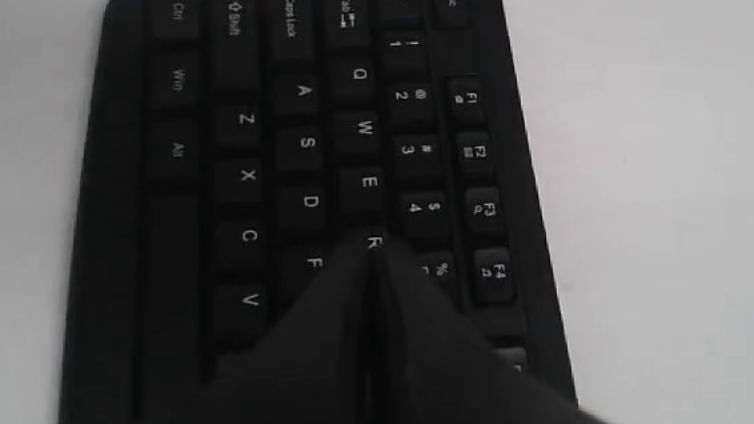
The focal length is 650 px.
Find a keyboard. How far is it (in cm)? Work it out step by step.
Position in the image: (277, 116)
Edge pixels: (75, 235), (529, 160)
Size in the image = √((529 - 75)² + (235 - 160)²) = 460 px
Physical size ≈ 14.1 cm
Depth = focal length · physical size / size in the image = 650 · 14.1 / 460 = 19.9 cm
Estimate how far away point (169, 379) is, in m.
0.178
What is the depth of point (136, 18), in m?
0.218
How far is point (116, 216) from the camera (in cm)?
19.5
